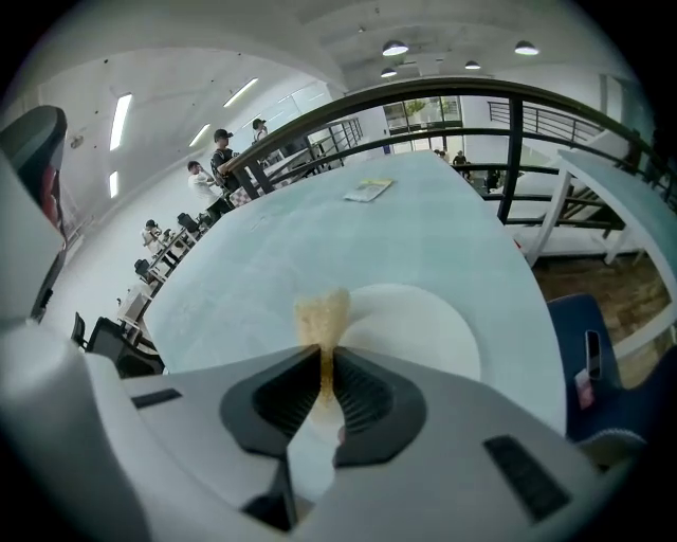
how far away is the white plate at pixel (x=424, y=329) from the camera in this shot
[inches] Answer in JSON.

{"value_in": 4.9}

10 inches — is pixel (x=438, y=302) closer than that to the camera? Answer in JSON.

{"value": true}

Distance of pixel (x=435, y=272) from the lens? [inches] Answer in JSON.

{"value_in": 6.2}

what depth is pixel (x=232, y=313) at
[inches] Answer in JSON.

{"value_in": 9.5}

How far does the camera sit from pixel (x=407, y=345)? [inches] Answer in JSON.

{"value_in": 4.9}

